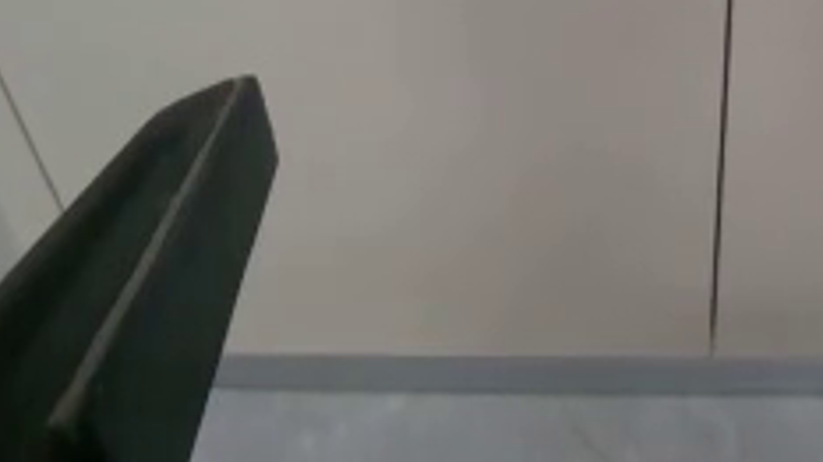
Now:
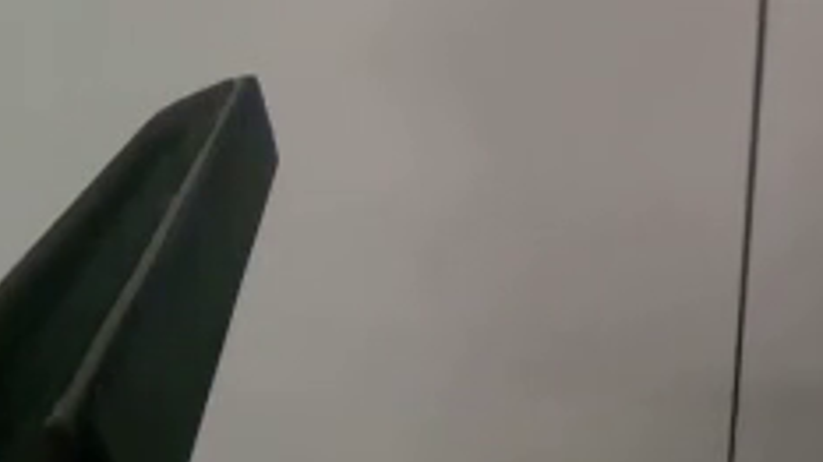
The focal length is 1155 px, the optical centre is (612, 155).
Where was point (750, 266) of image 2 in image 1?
[728, 82]
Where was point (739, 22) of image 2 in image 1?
out of view
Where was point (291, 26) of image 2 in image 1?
out of view
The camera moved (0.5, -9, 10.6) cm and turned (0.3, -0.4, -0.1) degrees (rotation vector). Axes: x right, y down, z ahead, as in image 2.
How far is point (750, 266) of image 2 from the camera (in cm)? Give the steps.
Match in image 1: (728, 82)
Lens distortion: small
Corrected for the turn = (728, 82) rotated by (-0.3, 0.4, 0.1) degrees = (736, 88)
Disparity in y = 88 − 266 = -178 px
Pixels from centre = 88 − 155 = -67 px
Depth = (focal length × move down − pixels from centre × move ahead) ÷ disparity = (1155 × (-9) − (-67) × 10.6) ÷ (-178) = (-10395 − (-710.2)) ÷ (-178) = -9684.8 ÷ (-178) = 54.4 cm
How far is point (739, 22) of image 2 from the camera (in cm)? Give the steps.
Match in image 1: out of view, so can't triangulate
Estimated depth ≈ 44.1 cm
